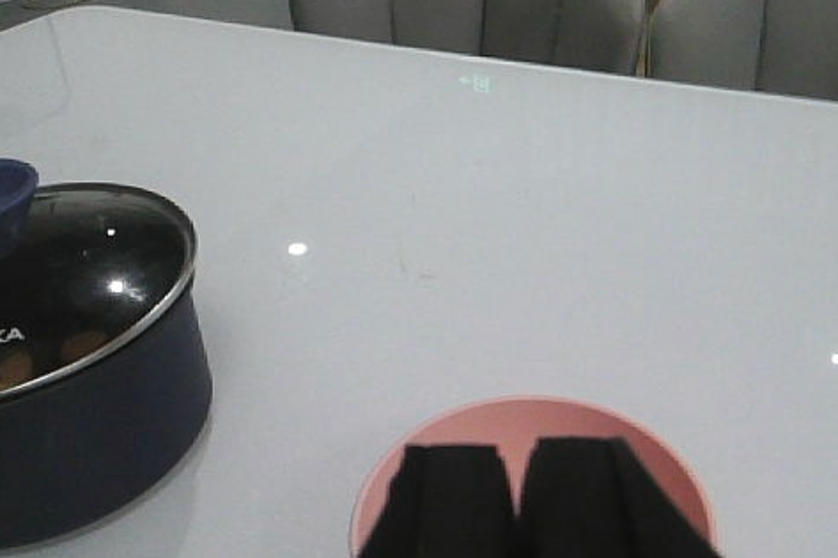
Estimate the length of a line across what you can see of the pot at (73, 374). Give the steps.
Actual span ~ 17.5 cm
Edge pixels: (72, 185), (72, 528)
Span in the image = 528 - 185 = 343 px
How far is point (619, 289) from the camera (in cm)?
55.5
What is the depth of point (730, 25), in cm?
103.5
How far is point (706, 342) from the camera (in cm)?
50.8
